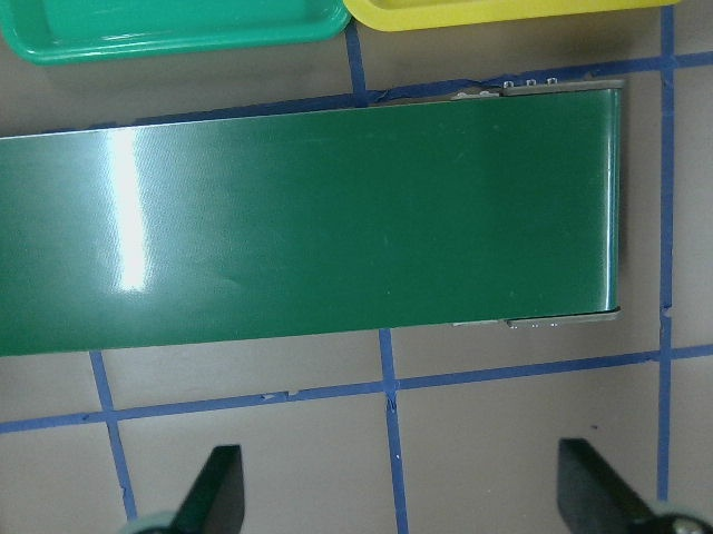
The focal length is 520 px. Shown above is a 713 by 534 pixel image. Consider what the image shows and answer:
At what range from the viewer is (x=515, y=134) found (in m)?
0.34

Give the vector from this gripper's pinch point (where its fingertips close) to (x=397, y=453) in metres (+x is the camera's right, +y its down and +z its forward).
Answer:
(0.022, 0.109, 0.302)

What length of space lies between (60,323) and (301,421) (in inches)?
8.15

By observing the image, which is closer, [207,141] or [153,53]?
[207,141]

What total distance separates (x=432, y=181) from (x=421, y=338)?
5.97 inches

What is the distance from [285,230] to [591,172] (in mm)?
207

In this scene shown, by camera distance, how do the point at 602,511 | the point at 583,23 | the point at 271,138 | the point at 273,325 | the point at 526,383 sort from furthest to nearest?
the point at 526,383, the point at 583,23, the point at 273,325, the point at 271,138, the point at 602,511

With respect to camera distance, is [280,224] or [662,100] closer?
[280,224]

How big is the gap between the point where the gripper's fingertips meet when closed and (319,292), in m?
0.21

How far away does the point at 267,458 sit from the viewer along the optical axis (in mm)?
462

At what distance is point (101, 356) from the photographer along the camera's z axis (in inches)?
17.37

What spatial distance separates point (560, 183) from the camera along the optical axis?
345mm

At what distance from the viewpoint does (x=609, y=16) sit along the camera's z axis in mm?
387

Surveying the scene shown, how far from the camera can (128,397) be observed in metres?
0.45

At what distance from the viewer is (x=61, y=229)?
1.149 feet

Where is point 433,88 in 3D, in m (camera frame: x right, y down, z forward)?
(0.057, -0.137, 0.397)

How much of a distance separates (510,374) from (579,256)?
0.14m

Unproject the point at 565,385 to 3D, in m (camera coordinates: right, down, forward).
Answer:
(0.179, 0.103, 0.450)

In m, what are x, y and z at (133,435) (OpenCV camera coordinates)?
(-0.199, 0.149, 0.457)

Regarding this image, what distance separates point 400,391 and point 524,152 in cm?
22.5

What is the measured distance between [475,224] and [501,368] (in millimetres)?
158

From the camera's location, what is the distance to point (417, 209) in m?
0.35

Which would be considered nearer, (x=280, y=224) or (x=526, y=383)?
(x=280, y=224)

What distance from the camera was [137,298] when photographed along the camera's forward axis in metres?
0.36

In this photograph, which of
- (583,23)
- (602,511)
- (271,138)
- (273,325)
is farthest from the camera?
(583,23)

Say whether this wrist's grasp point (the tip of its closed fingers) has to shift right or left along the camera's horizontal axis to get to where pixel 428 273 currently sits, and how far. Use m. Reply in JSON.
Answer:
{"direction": "right", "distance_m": 0.036}

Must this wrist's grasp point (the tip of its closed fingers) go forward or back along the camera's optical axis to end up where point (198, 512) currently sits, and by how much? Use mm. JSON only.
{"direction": "back", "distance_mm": 49}
